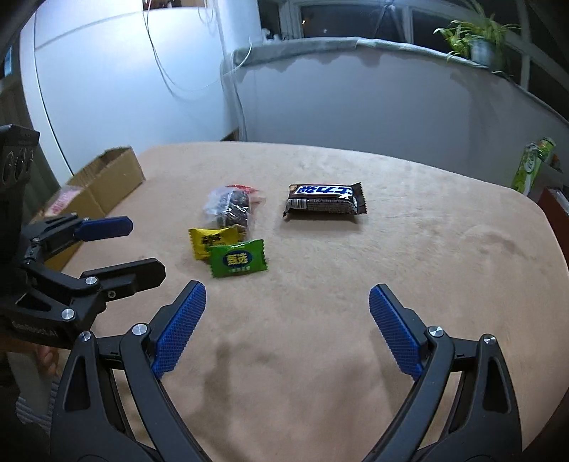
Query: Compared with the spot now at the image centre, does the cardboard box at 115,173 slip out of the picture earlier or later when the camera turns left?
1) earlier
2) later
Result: 2) later
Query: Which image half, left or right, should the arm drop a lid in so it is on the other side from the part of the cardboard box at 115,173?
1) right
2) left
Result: 1) right
